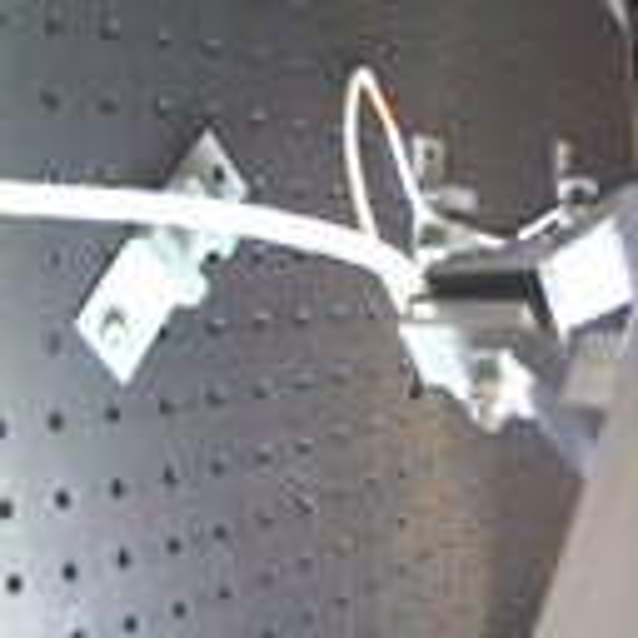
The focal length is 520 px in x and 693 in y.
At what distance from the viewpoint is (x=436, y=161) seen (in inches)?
12.93

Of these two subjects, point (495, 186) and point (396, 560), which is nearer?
point (396, 560)

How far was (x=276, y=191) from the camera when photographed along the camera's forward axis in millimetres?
257

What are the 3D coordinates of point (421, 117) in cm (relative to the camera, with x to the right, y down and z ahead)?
(6.9, -9.7, 32.4)

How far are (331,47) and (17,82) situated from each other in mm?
166

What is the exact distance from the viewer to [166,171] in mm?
223

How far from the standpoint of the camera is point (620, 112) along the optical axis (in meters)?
0.557

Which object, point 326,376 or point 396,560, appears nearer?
point 326,376

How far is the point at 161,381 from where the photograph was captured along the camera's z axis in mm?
223

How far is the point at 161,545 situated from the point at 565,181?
41.2cm

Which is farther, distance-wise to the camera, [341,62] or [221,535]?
[341,62]

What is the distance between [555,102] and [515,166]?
0.101 meters

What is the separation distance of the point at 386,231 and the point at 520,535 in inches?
9.81

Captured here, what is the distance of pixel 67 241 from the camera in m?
0.196

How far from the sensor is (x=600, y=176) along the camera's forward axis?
1.673 feet

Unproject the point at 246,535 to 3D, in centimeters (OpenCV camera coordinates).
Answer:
(-3.4, 8.1, 25.0)

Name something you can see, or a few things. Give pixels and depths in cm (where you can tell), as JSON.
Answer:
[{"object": "cable", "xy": [276, 231]}, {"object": "fixture", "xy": [157, 246], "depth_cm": 19.3}]

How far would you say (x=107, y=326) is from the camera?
0.202m
